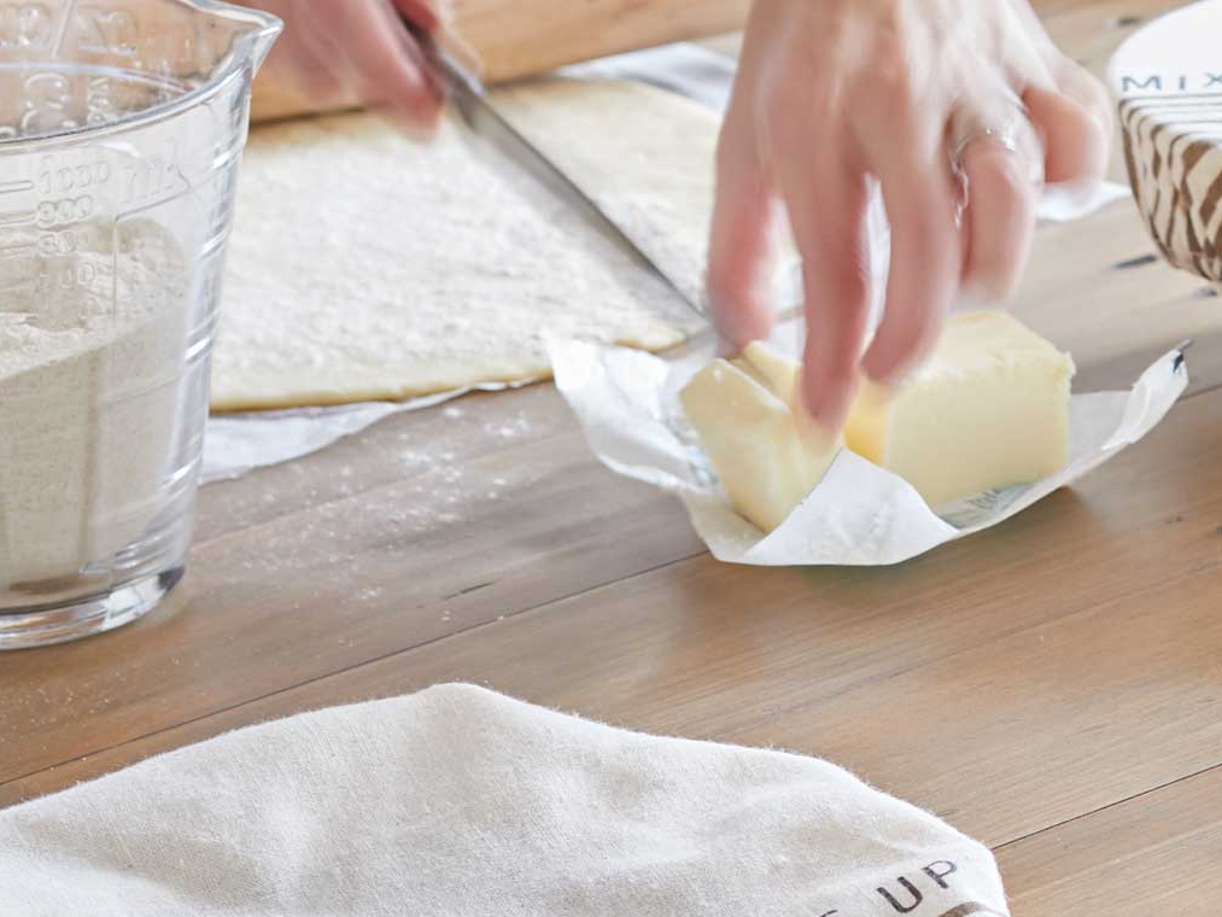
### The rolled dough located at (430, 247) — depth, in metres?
1.373 metres

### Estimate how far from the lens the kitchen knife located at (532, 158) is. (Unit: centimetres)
109.0 centimetres

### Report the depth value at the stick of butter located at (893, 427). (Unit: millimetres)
1098 millimetres

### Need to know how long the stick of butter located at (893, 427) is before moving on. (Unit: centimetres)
10.7 centimetres

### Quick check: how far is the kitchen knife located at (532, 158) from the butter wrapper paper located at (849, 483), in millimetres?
128 millimetres

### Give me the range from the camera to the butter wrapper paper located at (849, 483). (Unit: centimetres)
107.8 centimetres

